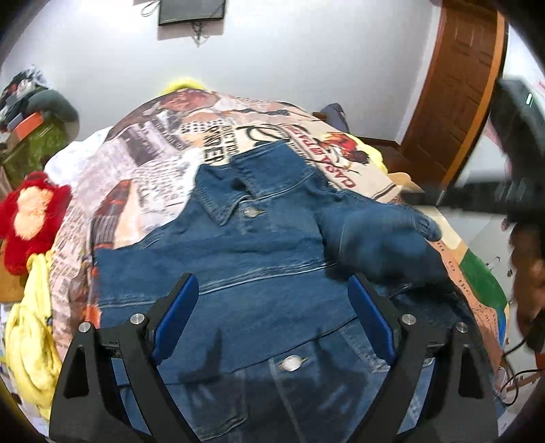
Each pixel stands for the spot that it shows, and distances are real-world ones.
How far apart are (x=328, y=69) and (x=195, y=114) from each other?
1.279m

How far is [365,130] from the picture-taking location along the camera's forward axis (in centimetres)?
177.8

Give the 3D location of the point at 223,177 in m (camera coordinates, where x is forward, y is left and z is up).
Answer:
(0.313, 0.077, 0.066)

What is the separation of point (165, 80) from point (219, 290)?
4.665ft

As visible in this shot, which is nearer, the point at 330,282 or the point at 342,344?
the point at 342,344

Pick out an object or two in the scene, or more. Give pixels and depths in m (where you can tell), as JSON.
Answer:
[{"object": "shiny button", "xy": [251, 212], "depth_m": 0.292}, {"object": "yellow cloth", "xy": [30, 337]}, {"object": "red fluffy toy", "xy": [32, 218]}, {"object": "brown wooden door", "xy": [456, 92]}, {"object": "wall", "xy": [289, 57], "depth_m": 1.132}, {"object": "blue denim jacket", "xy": [259, 265], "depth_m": 0.251}]

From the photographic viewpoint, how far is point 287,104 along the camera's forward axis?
0.731 m

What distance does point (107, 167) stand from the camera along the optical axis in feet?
1.267

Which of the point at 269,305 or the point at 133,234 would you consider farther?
the point at 133,234

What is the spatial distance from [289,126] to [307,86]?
116.8 centimetres

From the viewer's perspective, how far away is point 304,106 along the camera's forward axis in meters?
1.470

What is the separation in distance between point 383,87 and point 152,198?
6.592 ft

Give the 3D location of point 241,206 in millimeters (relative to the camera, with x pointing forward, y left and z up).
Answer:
(291, 44, 18)

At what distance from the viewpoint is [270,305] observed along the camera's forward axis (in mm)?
215

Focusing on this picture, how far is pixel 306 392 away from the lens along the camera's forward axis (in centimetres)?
13.7

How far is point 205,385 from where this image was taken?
15.6 centimetres

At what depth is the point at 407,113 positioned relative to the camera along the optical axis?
1691 mm

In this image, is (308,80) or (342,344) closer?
(342,344)
